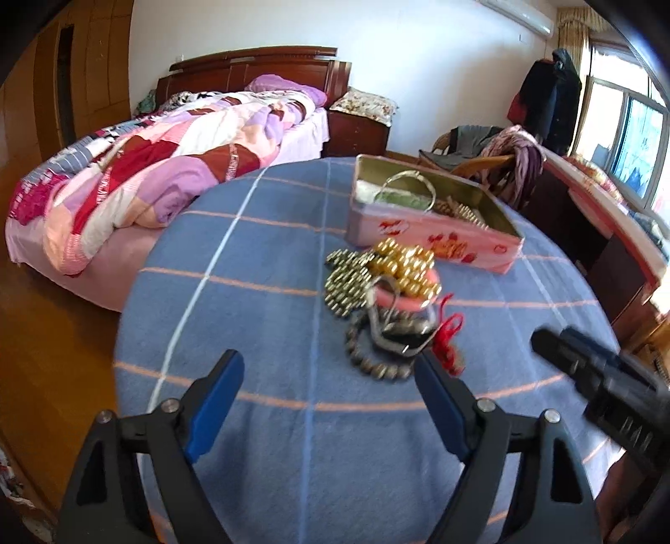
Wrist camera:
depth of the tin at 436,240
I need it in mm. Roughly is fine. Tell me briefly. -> Somewhere near 232mm.
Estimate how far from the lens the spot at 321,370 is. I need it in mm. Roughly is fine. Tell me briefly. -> 151mm.
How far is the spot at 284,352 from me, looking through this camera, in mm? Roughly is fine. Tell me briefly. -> I'd estimate 156mm.
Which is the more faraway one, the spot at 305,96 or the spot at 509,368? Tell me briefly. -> The more distant is the spot at 305,96.
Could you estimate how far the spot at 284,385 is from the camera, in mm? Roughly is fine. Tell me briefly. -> Somewhere near 140mm.
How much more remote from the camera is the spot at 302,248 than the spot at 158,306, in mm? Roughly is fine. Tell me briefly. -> Estimated 73mm.
